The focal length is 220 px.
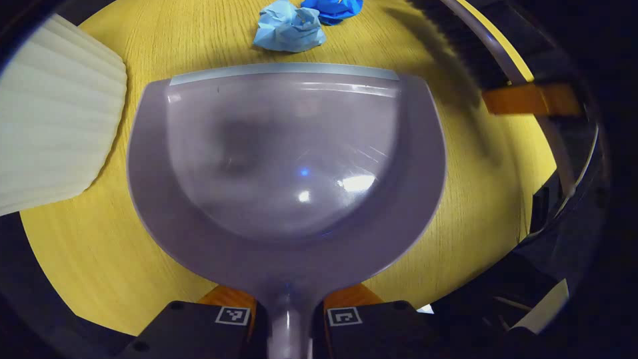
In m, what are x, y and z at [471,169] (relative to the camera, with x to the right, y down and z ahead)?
(0.170, -0.014, 0.193)

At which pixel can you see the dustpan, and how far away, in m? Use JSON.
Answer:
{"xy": [287, 168], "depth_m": 0.146}

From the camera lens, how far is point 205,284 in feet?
0.52

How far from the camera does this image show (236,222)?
0.14 meters

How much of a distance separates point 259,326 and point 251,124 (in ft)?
0.46

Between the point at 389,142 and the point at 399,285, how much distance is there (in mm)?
166

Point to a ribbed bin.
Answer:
(44, 135)

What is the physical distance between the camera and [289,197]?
0.15 meters

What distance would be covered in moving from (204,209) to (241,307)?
8.4 cm

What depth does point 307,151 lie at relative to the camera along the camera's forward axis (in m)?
0.15

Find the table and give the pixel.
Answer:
(83, 254)

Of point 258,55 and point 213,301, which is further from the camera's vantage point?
point 258,55

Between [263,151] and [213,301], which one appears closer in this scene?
[213,301]

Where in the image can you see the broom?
(473, 48)

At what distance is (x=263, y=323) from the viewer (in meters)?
0.07

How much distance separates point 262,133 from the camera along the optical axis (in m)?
0.14

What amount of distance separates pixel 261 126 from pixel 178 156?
0.219ft

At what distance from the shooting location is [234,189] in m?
0.14

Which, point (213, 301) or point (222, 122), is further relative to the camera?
point (222, 122)

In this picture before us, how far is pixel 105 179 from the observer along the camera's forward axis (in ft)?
0.43

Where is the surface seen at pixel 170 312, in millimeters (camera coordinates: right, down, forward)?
(-60, 65, 56)
